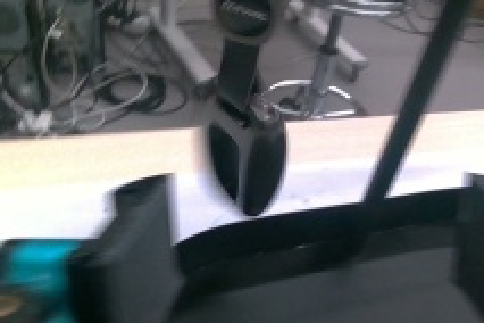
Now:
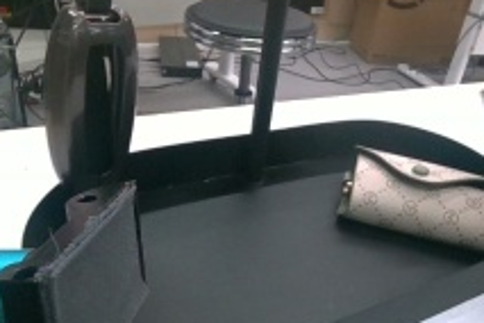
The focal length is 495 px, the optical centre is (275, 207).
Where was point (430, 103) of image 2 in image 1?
out of view
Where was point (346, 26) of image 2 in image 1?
out of view
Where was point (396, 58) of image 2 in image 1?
out of view
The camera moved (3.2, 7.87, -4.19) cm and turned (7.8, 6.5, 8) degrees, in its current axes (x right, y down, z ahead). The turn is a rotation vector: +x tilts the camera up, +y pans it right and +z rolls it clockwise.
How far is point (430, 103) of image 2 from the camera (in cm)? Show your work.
In image 1: out of view, so can't triangulate
Depth by eye: about 51.1 cm
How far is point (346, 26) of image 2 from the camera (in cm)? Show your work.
In image 1: out of view, so can't triangulate
Depth by eye: about 284.6 cm
